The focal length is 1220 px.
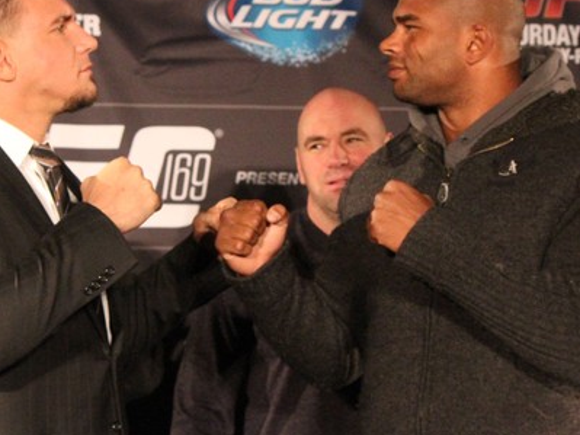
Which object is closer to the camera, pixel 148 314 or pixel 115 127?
pixel 148 314

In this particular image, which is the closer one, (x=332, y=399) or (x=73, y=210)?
(x=73, y=210)

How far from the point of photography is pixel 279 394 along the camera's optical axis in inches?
135

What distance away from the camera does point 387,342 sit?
94.8 inches

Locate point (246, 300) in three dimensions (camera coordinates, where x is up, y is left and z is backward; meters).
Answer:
(-0.17, 0.09, -2.53)

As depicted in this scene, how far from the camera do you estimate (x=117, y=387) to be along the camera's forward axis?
7.68ft

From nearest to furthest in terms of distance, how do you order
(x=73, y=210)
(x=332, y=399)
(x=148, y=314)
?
(x=73, y=210) < (x=148, y=314) < (x=332, y=399)

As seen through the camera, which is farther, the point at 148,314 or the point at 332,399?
the point at 332,399

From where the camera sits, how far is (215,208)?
266 cm

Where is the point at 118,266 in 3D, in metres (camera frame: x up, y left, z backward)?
(-0.09, 0.31, -2.16)

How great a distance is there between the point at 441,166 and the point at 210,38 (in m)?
1.51

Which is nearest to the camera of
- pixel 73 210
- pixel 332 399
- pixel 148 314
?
pixel 73 210

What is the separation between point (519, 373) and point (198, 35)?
1931 mm

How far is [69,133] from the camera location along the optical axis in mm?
3769

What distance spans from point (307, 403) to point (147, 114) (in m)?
1.06

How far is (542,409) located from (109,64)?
2.01 m

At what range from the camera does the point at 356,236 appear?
2.63 meters

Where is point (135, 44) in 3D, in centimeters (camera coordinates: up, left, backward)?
(54, 48, -379)

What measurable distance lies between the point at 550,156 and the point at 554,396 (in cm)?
44

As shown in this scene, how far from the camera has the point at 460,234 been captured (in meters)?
2.19

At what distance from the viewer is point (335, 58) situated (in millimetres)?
3864

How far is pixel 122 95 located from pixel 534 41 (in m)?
1.31

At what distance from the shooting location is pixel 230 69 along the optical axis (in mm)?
3833
